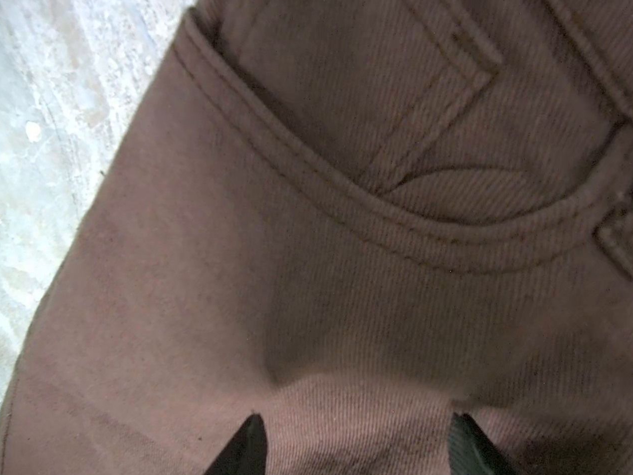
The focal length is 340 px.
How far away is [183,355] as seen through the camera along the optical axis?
0.441 feet

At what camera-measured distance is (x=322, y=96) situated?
0.301ft

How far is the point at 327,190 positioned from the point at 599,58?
0.217 ft

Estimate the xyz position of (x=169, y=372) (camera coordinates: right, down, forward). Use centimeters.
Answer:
(-5.7, 5.0, 14.1)

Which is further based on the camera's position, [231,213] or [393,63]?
[231,213]

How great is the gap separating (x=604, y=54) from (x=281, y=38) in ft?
0.247

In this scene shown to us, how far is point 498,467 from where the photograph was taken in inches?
2.68

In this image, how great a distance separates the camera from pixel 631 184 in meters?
0.065

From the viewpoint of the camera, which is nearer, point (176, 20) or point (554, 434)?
point (554, 434)

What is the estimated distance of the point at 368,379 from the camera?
0.333 ft

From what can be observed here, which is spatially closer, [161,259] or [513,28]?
[513,28]

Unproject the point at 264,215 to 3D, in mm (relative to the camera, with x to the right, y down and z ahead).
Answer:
(-15, -6, 104)

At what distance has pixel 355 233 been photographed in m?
0.092

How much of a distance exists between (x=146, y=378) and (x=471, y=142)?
0.488 feet

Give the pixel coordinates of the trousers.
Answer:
[331, 309]

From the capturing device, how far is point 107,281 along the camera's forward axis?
0.143 meters

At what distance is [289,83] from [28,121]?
136 millimetres

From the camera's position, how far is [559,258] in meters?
0.074
